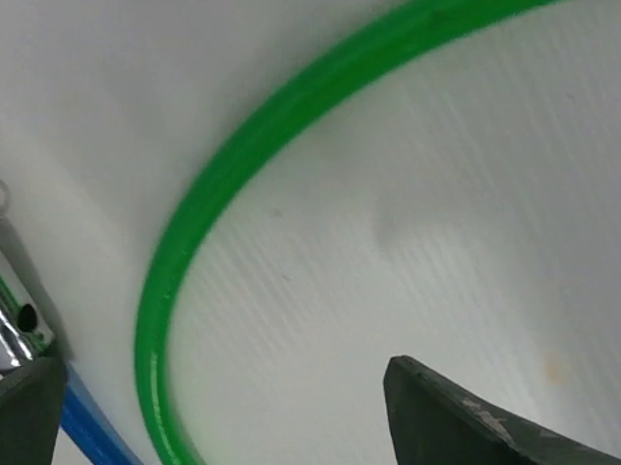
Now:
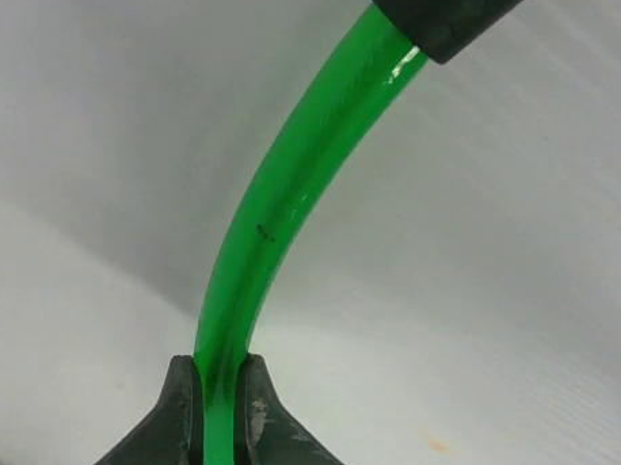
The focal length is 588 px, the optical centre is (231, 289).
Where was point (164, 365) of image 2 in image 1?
[344, 186]
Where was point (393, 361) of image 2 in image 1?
[580, 253]
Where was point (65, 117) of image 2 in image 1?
out of view
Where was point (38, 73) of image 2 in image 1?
out of view
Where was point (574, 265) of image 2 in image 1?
out of view
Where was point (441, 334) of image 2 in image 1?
out of view
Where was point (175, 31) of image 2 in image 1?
out of view
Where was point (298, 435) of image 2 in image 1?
on the gripper
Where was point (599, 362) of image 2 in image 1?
out of view
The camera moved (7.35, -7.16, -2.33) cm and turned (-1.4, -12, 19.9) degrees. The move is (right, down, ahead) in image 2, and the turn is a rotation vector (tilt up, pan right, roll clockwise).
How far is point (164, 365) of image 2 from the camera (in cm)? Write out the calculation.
Match in image 1: (344, 186)
Lens distortion: small
Corrected for the turn = (344, 186) rotated by (1.4, 12, -19.9) degrees = (429, 108)
Shift in x = 429 - 164 = 265 px
Pixels from centre = 429 - 231 = 198 px
Depth = (focal length × move right - pixels from centre × move ahead) / shift = (588 × 7.35 - 198 × (-2.33)) / 265 = (4321.8 - (-461.34)) / 265 = 4783.14 / 265 = 18.0 cm
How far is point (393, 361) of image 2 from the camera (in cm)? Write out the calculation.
Match in image 1: (580, 253)
Lens distortion: small
Corrected for the turn = (580, 253) rotated by (1.4, 12, -19.9) degrees = (729, 72)
Shift in x = 729 - 393 = 336 px
Pixels from centre = 729 - 231 = 498 px
Depth = (focal length × move right - pixels from centre × move ahead) / shift = (588 × 7.35 - 498 × (-2.33)) / 336 = (4321.8 - (-1160.34)) / 336 = 5482.14 / 336 = 16.3 cm
